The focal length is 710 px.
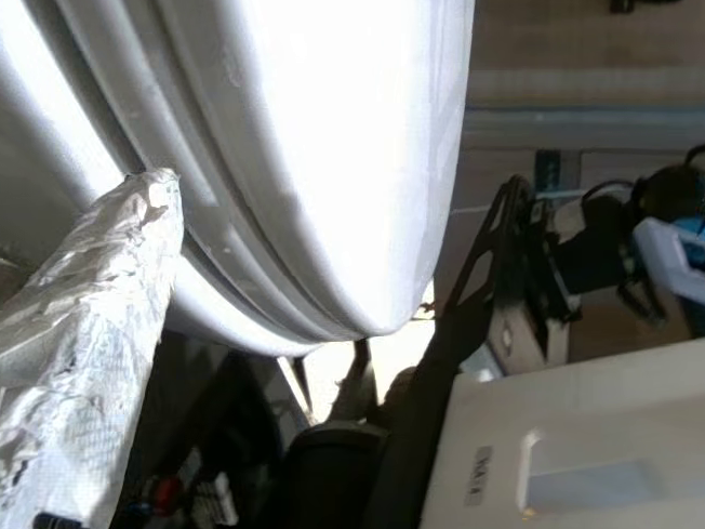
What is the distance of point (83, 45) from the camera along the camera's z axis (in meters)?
0.123

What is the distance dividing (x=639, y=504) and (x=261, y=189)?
26.4 centimetres

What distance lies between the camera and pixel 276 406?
0.685m

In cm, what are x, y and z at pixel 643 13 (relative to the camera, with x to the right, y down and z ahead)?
(64.7, -55.6, 149.0)

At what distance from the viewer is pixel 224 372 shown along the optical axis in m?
0.570

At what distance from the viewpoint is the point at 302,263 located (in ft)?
0.582

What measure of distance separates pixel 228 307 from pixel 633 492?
290 millimetres

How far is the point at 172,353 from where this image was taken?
494 millimetres

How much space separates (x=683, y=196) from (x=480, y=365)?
25.8cm

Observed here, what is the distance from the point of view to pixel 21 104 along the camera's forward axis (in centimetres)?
12.5

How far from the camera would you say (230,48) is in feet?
0.409

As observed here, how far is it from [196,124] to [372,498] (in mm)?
341

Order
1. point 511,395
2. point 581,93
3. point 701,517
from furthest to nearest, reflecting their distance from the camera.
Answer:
point 581,93, point 511,395, point 701,517

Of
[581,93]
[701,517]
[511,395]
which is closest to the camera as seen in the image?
[701,517]

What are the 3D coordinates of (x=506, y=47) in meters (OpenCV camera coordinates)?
(0.366, -0.514, 1.615)

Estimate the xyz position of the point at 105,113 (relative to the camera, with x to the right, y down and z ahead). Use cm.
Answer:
(-4.6, -2.9, 13.3)

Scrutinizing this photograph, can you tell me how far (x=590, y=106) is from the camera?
124.7 cm

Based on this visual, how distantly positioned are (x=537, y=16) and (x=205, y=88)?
159.9cm

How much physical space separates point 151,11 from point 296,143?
0.040m

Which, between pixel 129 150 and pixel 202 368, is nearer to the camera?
pixel 129 150

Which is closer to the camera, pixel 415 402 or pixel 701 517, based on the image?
pixel 701 517

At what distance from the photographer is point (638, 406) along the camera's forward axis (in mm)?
380
